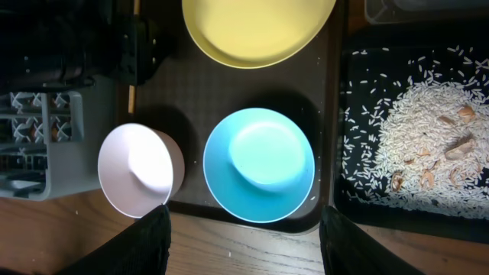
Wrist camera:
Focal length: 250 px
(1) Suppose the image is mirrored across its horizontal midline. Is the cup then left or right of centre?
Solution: Left
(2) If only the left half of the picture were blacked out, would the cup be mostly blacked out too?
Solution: Yes
